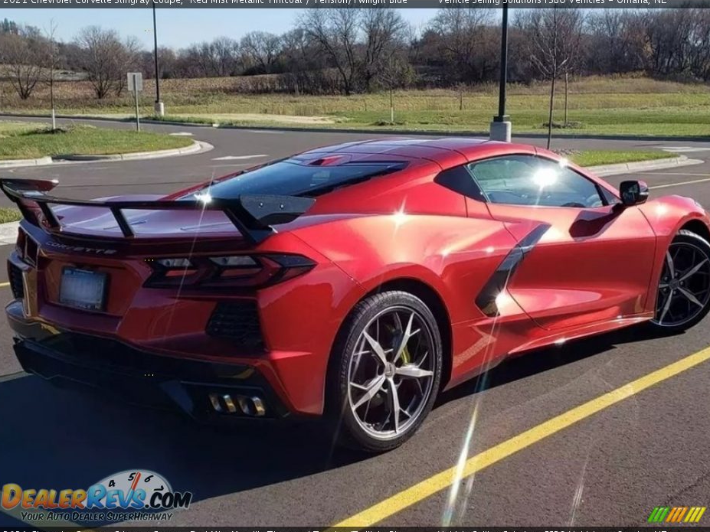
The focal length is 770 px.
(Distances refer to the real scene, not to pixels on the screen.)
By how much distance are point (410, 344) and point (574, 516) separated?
112cm

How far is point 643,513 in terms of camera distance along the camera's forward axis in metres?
3.19

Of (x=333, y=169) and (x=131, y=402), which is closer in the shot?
(x=131, y=402)

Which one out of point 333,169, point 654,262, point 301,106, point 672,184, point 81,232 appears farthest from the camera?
point 301,106

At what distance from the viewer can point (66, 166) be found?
66.9 ft

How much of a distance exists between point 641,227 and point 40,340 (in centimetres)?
374

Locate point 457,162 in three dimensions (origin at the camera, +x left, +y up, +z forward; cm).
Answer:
(-58, 58, 435)

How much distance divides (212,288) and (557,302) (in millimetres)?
2224

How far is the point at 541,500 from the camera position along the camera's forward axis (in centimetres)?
329

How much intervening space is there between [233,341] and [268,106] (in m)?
63.3

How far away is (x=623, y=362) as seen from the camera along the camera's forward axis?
504 centimetres

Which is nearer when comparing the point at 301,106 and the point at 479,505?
the point at 479,505

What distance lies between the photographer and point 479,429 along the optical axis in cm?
402

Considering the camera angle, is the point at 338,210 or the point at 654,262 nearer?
the point at 338,210

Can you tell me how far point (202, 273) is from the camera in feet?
10.8

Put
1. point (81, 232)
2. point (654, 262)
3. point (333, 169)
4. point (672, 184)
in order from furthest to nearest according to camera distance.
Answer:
point (672, 184) → point (654, 262) → point (333, 169) → point (81, 232)

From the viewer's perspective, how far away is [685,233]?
549 centimetres

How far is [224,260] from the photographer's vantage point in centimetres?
330

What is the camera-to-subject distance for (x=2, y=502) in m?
3.33

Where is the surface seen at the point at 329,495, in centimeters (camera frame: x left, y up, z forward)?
(11, -100, 335)

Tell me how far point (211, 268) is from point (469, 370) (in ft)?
5.22

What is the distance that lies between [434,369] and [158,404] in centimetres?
137

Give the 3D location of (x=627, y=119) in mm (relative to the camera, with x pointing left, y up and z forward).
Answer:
(-16810, 9067, 47579)
